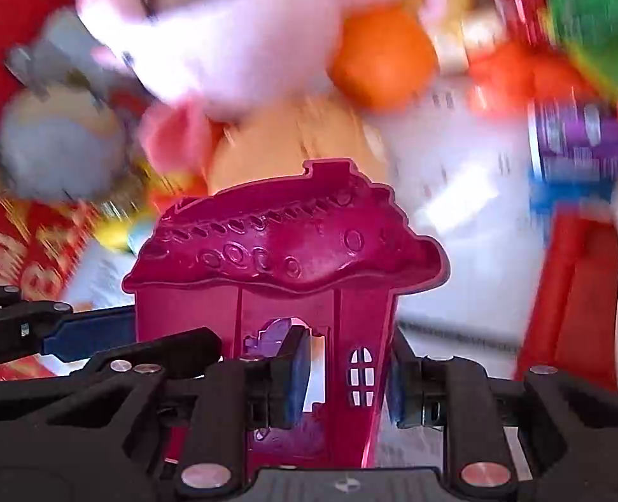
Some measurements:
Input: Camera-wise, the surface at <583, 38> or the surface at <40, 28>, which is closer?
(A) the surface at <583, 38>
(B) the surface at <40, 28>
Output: A
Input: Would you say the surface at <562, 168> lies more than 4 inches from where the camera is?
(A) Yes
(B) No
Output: A
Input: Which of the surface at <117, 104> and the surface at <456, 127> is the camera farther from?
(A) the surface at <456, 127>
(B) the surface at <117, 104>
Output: B
